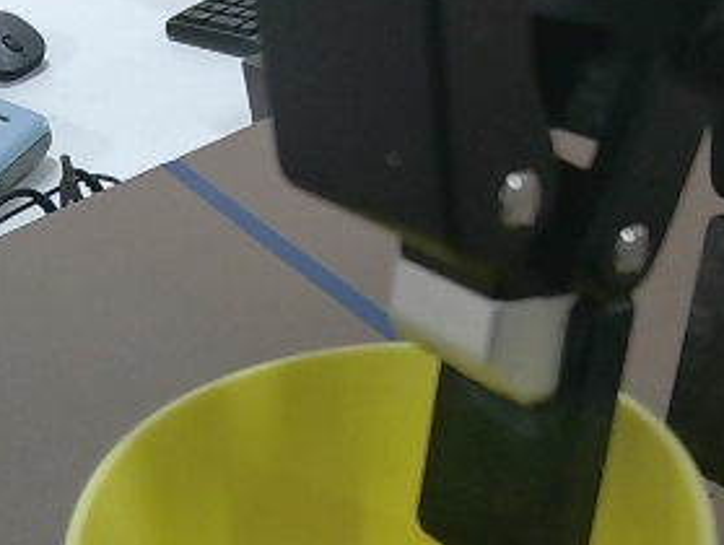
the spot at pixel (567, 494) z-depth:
145 mm.
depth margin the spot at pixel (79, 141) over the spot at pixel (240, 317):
371 mm.
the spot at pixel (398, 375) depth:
171 mm.
